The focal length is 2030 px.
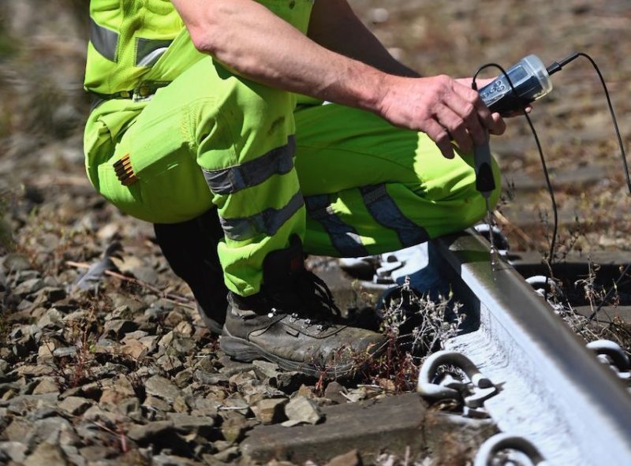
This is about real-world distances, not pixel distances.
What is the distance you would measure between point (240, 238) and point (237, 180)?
256 millimetres

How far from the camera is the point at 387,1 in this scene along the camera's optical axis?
20.3m

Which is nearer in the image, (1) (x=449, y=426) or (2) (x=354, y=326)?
(1) (x=449, y=426)

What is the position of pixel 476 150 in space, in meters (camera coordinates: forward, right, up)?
(5.73, 0.45, 0.23)

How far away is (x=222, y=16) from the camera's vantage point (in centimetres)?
556

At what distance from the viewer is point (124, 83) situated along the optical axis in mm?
6477

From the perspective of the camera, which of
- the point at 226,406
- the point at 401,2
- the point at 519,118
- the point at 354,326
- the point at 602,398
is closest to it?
the point at 602,398

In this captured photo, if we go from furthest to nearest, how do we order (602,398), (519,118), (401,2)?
(401,2) → (519,118) → (602,398)

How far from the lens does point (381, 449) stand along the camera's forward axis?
15.7ft

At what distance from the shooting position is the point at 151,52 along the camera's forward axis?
6.37 meters

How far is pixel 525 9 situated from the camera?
18.2 m

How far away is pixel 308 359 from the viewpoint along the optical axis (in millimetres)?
5945

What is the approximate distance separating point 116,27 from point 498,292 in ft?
5.15

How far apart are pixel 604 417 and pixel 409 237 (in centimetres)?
279

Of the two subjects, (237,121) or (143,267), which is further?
(143,267)

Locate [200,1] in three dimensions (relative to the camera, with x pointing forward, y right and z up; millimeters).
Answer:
(5609, -317, 639)

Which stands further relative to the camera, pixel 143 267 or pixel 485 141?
pixel 143 267

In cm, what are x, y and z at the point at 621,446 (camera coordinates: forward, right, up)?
(383, 58, -40)

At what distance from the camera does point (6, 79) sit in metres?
5.77

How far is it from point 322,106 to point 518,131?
17.3ft

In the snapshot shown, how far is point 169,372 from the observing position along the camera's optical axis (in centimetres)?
615

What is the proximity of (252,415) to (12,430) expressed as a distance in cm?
73

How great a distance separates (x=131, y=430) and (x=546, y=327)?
104cm
